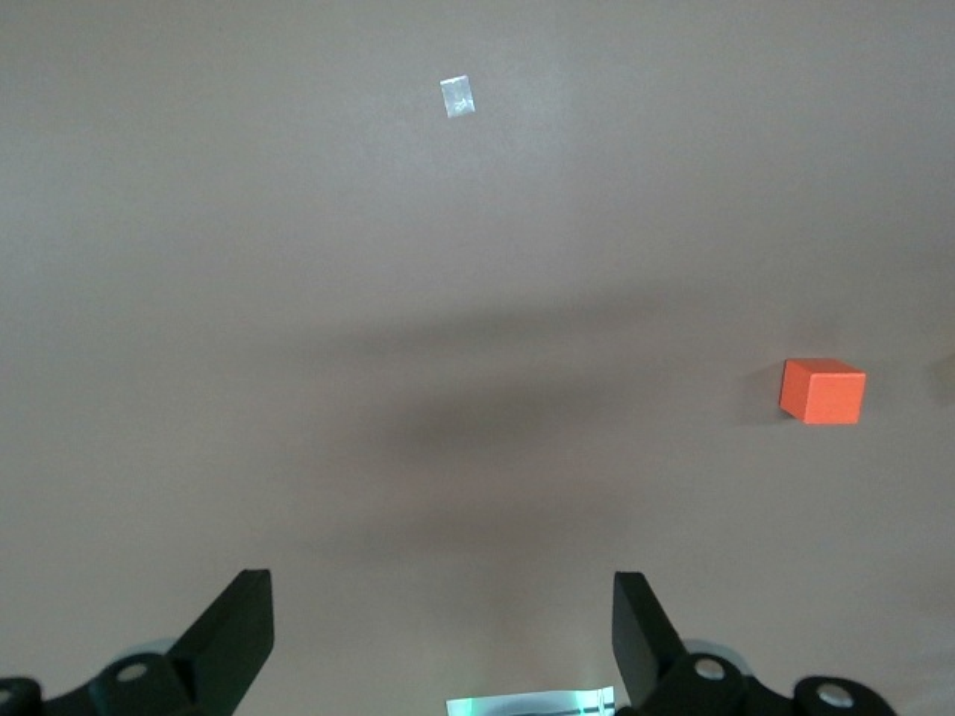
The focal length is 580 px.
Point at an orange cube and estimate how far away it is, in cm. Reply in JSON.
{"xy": [824, 388], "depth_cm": 51.6}
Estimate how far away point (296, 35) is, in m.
0.476
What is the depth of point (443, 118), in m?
0.494
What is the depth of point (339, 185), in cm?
50.9
